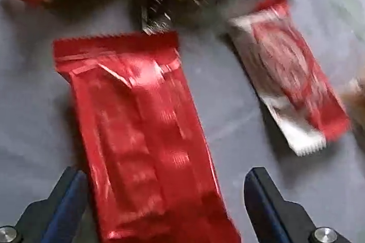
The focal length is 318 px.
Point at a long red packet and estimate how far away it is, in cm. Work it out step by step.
Position in the image: (145, 150)
Endpoints: (85, 168), (205, 139)
Apparent span = √((205 - 85)² + (168 - 139)²) = 123 px
Actual span ≈ 5.1 cm
Distance from the camera = focal length × actual span / apparent span = 318 × 5.1 / 123 = 13.2 cm
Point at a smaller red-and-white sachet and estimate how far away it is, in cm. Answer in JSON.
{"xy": [291, 68], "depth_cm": 15.9}
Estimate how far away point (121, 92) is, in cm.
13.5
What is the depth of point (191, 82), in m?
0.161
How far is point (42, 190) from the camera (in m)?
0.127
